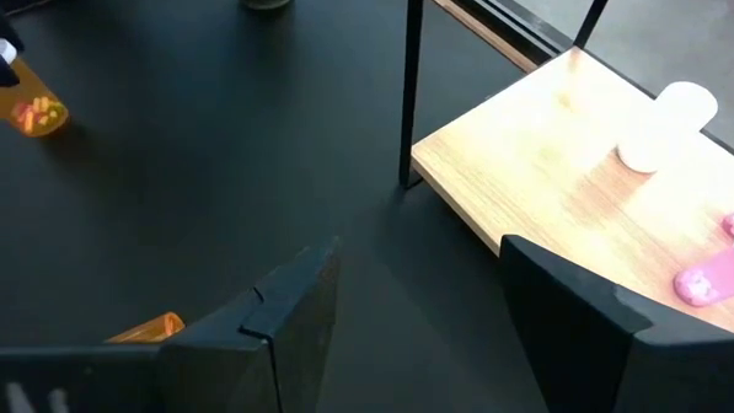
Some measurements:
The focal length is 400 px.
Only counting the approach direction, the orange bottle near (33,110) is forward of the fingertip plane by 0.23 m.
Horizontally, the orange bottle near (33,110) is offset from the gripper to the left.
